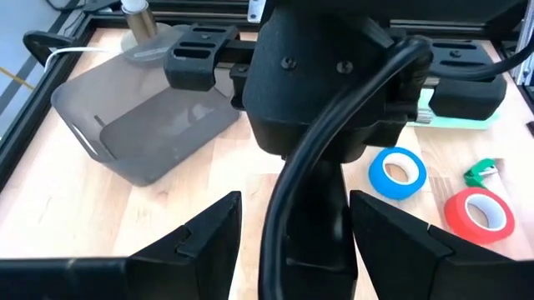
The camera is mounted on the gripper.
Prompt: To widen the gap between the blue tape roll at pixel 397,190 and the red tape roll at pixel 481,234 by nudging only the red tape roll at pixel 481,234, which side of the red tape roll at pixel 481,234 do you touch, left or right, in the camera's view?
Response: Left.

Prompt: If a scanner read the photo column by column starting from the right, which would it reach first: the red tape roll at pixel 481,234 or the blue tape roll at pixel 397,190?
Response: The red tape roll.

